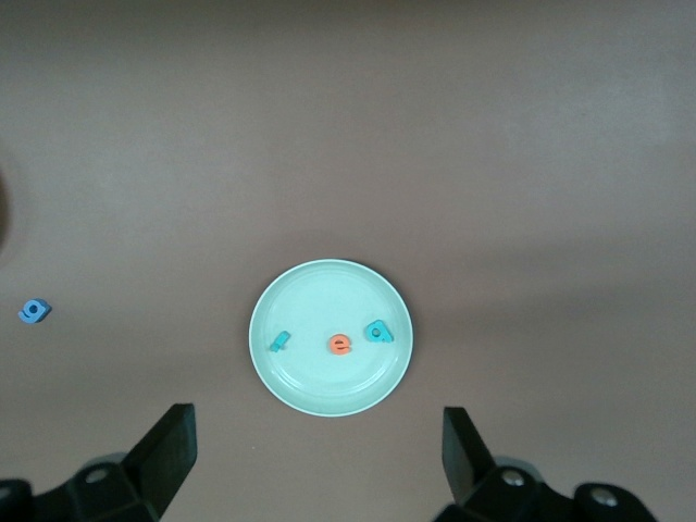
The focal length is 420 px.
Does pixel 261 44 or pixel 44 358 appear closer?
pixel 261 44

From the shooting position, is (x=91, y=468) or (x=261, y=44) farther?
(x=261, y=44)

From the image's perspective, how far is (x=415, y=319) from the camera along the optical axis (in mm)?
529

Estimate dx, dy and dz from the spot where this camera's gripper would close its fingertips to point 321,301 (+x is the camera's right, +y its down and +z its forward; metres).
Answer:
(-0.025, -0.011, 0.359)

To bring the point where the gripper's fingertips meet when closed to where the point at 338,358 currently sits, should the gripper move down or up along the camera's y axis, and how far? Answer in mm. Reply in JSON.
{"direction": "down", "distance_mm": 61}

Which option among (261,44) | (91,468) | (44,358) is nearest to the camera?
(91,468)

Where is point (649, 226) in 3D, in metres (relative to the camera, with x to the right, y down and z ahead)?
(0.366, -0.044, 0.511)

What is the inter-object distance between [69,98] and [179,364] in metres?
0.349

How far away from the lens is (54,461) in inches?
22.19

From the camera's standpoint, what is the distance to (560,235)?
0.513m

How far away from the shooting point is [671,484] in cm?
55.8

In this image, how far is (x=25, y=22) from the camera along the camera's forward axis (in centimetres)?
48.2

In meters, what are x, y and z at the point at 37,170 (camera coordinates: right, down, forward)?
(-0.380, -0.112, 0.506)

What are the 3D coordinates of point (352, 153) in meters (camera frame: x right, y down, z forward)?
(0.003, -0.129, 0.500)

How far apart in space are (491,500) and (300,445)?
50.8cm

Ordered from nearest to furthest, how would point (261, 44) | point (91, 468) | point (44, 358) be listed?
point (91, 468), point (261, 44), point (44, 358)

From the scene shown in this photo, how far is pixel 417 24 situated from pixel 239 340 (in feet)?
1.429

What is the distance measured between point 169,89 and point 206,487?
0.516 m

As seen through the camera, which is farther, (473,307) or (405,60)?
(473,307)

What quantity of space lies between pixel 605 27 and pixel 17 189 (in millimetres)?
723

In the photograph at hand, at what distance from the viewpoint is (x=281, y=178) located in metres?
0.505

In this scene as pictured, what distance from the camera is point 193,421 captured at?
0.151 m

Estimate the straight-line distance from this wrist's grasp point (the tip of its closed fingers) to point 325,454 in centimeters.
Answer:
44.1

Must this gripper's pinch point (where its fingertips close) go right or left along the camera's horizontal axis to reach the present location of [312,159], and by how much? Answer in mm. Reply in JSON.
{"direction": "left", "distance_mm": 34}

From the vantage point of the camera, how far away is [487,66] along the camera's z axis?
48.5 cm

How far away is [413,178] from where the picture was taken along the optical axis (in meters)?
0.504

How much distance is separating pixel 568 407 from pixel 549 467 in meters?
0.087
